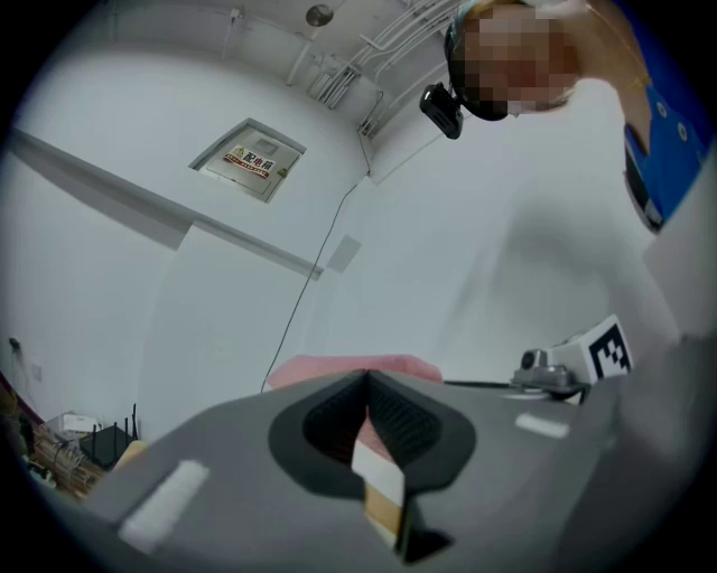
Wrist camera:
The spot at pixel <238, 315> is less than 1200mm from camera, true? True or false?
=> true
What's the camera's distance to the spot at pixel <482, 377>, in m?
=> Looking through the camera, the spot at pixel <482, 377> is about 0.260m away.
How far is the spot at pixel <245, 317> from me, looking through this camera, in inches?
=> From the viewpoint of this photo, the spot at pixel <245, 317> is 25.3in away.
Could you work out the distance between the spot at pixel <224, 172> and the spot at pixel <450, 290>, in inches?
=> A string stretched from the spot at pixel <224, 172> to the spot at pixel <450, 290> would measure 44.9in.
